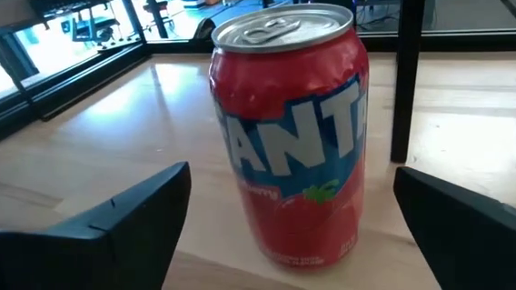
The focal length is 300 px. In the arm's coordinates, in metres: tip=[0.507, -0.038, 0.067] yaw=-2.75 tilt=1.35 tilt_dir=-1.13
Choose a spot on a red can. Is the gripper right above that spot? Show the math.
Red can: pixel (292, 135)
Going straight down, the gripper lands at: (320, 285)
Offset right in the picture ≈ -0.001 m
Offset up in the picture ≈ 0.008 m
Picture right, in the arm's axes = (cos(yaw), sin(yaw)) = (cos(-2.75), sin(-2.75)) = (-0.924, -0.382)
Picture up, in the arm's axes = (-sin(yaw), cos(yaw)) = (0.382, -0.924)
Move = offset right × picture right + offset up × picture up = -0.001 × (-0.924, -0.382) + 0.008 × (0.382, -0.924) = (0.004, -0.007) m
New position = tip + move = (0.507, -0.038) + (0.004, -0.007) = (0.511, -0.045) m
Length of the move = √(0.004² + (-0.007)²) = 0.008 m
Lined up (within 0.02 m)? 0.008 < 0.02, so yes
